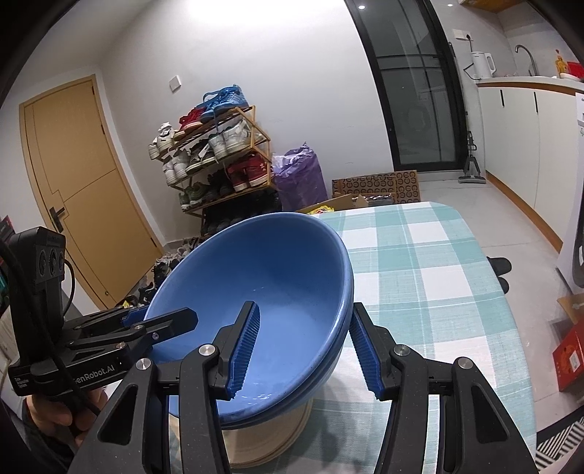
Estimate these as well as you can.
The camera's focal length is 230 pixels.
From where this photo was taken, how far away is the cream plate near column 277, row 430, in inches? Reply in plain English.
The depth of the cream plate near column 277, row 430 is 7.0 in.
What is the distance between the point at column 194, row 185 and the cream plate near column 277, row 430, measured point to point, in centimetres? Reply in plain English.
The straight-line distance between the point at column 194, row 185 and the cream plate near column 277, row 430 is 141.4 cm.
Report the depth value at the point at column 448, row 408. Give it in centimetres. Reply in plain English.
The depth of the point at column 448, row 408 is 5.3 cm.
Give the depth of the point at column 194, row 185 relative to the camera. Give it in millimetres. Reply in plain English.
Looking through the camera, the point at column 194, row 185 is about 1266 mm away.
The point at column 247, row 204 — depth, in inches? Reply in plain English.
In camera coordinates, the point at column 247, row 204 has a depth of 52.7 in.
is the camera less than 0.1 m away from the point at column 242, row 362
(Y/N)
Y.
